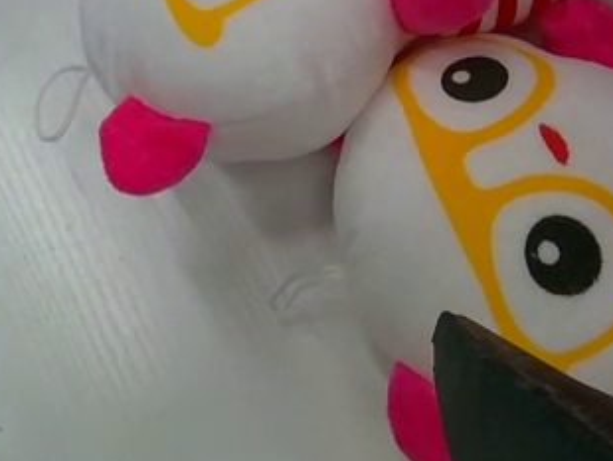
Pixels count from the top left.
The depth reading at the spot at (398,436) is 24.7 cm.
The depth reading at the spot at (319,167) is 31.3 cm.
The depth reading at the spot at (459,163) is 22.7 cm.
